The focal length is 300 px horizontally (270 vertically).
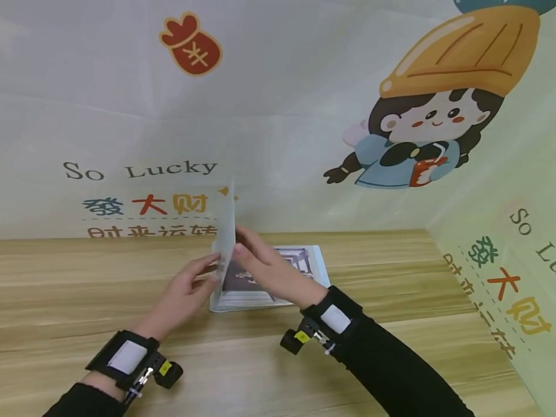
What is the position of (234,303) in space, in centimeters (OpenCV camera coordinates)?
(-7.7, 19.0, 54.4)

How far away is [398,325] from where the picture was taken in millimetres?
554

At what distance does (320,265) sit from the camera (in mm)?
625

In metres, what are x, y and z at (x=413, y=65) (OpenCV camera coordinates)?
(0.173, -0.204, 0.376)

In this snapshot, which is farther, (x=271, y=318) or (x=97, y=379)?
(x=271, y=318)

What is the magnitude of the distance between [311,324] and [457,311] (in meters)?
0.405

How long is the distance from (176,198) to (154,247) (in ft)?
0.503

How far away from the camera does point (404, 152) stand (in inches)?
20.22

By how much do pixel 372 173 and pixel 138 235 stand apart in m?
0.487

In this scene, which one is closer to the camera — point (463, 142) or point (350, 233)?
point (463, 142)

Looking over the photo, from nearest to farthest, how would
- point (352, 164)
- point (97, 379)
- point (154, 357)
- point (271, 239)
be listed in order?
point (97, 379) < point (154, 357) < point (352, 164) < point (271, 239)

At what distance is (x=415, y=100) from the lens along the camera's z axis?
0.411 metres

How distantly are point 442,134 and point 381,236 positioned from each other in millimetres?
317

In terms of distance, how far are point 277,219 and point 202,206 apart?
163mm

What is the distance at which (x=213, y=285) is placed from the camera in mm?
440

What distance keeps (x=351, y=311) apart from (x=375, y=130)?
0.289 metres

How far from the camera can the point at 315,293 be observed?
1.183 ft

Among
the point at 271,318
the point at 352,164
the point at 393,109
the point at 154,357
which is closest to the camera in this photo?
the point at 154,357

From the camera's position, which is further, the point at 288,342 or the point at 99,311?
the point at 99,311

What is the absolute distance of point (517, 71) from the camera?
16.03 inches

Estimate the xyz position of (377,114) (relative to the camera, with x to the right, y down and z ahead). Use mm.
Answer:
(144, -151, 427)

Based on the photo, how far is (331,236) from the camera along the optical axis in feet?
2.283

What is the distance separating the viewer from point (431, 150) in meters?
0.515
